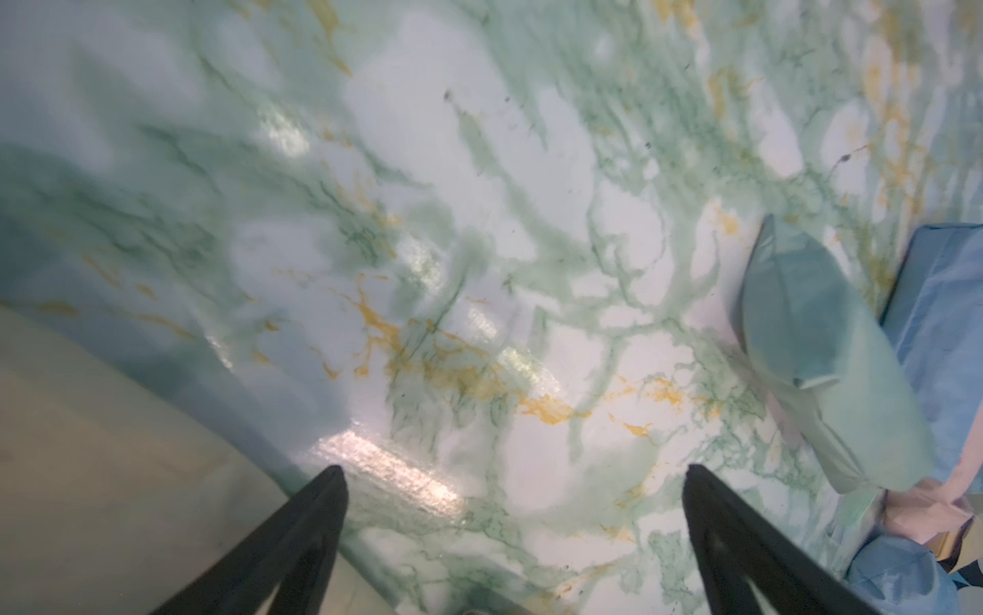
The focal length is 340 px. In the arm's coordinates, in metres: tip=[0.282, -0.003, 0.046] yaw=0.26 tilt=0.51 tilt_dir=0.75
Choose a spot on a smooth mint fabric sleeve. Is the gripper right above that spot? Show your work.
Smooth mint fabric sleeve: pixel (820, 353)
Going straight down, the gripper lands at: (463, 412)
Gap right in the image ~ 0.134 m
Gap up in the image ~ 0.015 m
Image right, in the arm's axes = (cos(yaw), sin(yaw)) = (cos(0.26), sin(0.26)) = (0.966, 0.257)
Image up, in the arm's axes = (-sin(yaw), cos(yaw)) = (-0.257, 0.966)
Move = gap right * image right + gap up * image up = 0.134 * (0.966, 0.257) + 0.015 * (-0.257, 0.966) = (0.126, 0.049) m
Goal = tip + move = (0.282, -0.003) + (0.126, 0.049) = (0.408, 0.046) m
Distance to move = sqrt(0.126**2 + 0.049**2) = 0.135 m
Lined up (within 0.02 m)? 0.135 >= 0.02, so no
